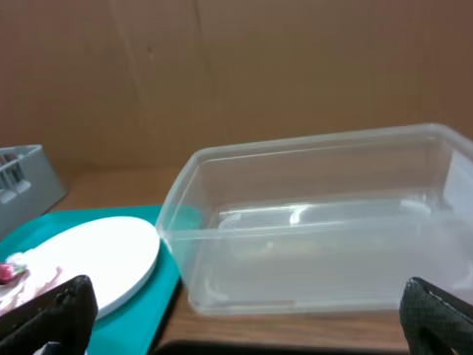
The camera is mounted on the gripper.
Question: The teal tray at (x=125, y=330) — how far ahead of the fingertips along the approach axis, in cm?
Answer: About 14.7 centimetres.

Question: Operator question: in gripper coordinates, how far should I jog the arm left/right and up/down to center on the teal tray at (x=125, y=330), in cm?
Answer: Left: 11.9 centimetres / down: 19.5 centimetres.

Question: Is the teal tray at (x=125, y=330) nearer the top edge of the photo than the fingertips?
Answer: No.

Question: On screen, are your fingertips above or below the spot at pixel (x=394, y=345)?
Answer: Above.

